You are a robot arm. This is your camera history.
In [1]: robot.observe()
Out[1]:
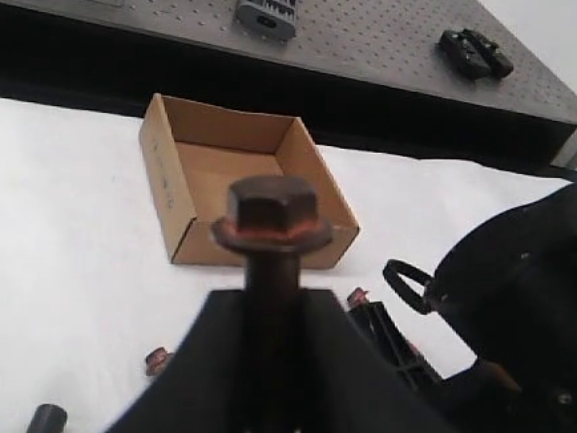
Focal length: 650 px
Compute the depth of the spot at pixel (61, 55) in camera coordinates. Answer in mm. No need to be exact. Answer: 593
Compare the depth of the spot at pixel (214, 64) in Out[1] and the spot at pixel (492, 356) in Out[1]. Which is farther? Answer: spot at pixel (214, 64) in Out[1]
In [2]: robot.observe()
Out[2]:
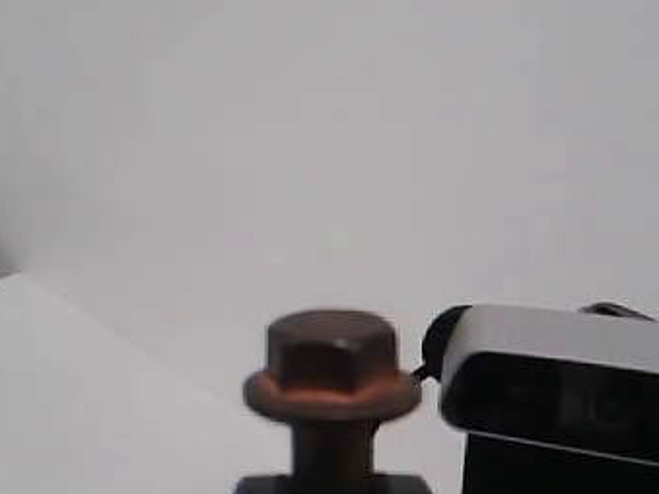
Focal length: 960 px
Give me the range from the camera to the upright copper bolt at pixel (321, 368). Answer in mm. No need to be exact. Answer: 101
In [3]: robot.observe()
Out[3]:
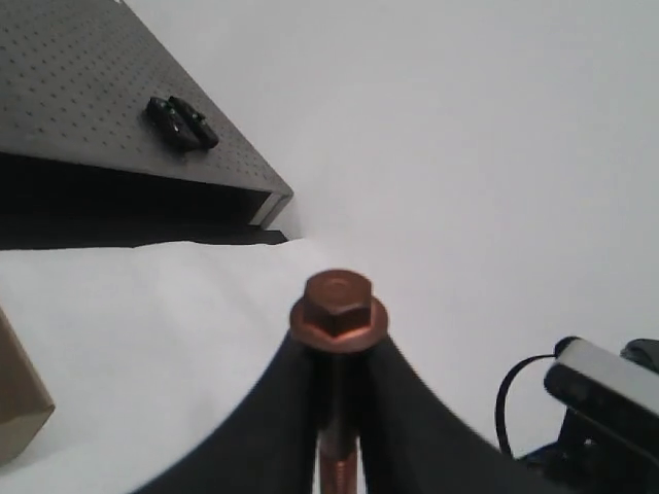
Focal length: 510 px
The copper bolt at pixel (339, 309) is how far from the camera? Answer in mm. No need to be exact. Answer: 97
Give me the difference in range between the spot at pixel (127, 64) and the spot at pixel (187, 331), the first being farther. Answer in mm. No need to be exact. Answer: 296
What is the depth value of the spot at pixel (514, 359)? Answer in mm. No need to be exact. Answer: 733
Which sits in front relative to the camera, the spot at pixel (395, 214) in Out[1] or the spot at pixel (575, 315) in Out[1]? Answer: spot at pixel (575, 315) in Out[1]
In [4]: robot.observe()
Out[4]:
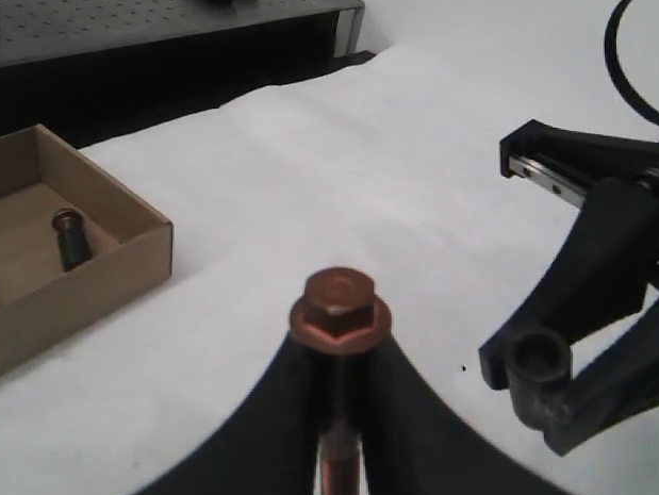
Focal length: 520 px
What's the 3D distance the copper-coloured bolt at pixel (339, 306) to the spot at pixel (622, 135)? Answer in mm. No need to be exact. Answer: 715
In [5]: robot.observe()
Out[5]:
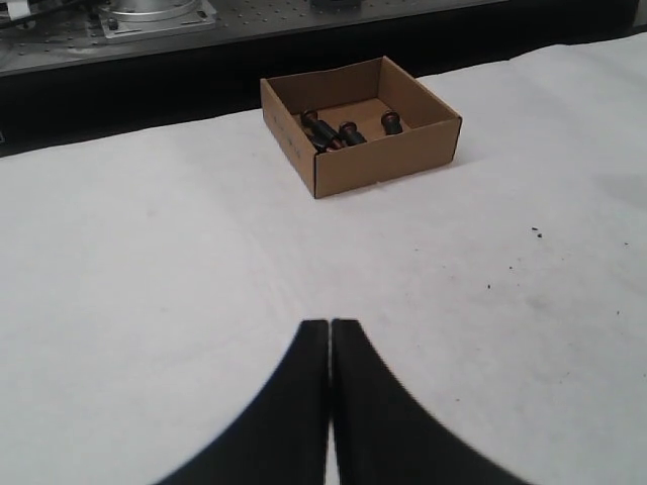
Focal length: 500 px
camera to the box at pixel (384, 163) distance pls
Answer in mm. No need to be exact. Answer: 457
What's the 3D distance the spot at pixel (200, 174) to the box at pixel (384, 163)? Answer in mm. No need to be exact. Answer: 175
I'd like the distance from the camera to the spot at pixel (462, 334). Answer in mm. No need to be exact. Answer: 343
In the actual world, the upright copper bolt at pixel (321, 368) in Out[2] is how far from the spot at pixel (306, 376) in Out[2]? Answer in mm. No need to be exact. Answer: 2
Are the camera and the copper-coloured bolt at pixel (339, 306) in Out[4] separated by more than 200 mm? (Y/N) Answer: N
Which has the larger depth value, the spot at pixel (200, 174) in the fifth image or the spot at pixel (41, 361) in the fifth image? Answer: spot at pixel (200, 174) in the fifth image
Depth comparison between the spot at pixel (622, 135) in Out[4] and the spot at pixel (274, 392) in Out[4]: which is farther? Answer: spot at pixel (622, 135) in Out[4]
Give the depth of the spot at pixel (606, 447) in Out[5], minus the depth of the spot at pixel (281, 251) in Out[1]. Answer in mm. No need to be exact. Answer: 183
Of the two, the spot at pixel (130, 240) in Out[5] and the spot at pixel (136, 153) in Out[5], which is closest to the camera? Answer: spot at pixel (130, 240) in Out[5]
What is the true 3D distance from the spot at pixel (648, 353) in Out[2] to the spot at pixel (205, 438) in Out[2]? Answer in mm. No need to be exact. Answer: 571
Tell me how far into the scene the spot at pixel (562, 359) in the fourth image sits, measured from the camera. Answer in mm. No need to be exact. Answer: 148
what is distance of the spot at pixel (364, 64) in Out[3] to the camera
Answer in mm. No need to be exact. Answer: 837
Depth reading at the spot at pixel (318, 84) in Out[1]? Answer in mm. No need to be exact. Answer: 724
